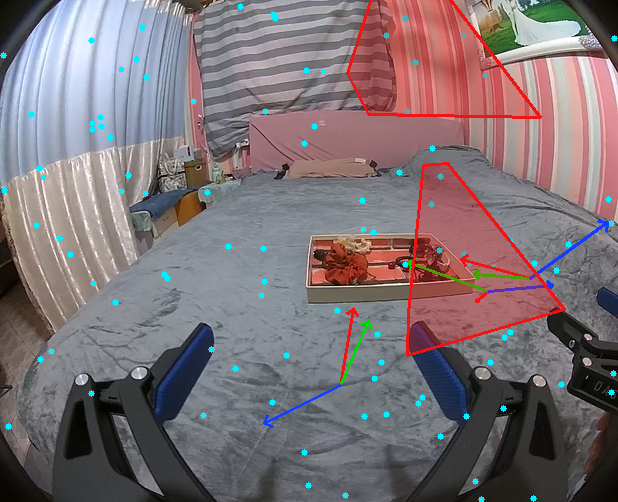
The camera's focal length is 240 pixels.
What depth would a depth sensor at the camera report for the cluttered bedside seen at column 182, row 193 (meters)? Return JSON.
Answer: {"value_m": 1.82}
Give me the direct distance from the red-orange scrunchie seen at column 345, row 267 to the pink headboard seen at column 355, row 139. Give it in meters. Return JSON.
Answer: {"value_m": 1.76}
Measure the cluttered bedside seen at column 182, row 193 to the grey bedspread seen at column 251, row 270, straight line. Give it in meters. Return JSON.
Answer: {"value_m": 1.72}
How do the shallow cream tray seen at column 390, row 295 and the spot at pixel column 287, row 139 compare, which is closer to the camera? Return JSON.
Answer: {"value": "shallow cream tray seen at column 390, row 295"}
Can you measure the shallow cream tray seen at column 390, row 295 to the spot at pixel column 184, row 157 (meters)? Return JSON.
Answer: {"value_m": 2.26}
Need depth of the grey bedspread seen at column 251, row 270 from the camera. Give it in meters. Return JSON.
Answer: {"value_m": 0.53}
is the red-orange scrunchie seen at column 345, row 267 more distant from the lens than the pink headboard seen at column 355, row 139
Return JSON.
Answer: {"value": false}
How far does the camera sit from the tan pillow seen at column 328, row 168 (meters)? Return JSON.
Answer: {"value_m": 1.79}
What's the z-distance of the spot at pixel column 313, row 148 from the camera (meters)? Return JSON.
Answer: {"value_m": 1.92}
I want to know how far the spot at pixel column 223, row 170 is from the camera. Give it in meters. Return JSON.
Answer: {"value_m": 2.04}
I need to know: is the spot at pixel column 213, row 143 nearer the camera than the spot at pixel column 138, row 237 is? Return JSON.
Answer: {"value": false}
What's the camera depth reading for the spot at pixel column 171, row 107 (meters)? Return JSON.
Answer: {"value_m": 1.73}
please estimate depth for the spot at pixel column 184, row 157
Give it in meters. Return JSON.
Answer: {"value_m": 1.92}
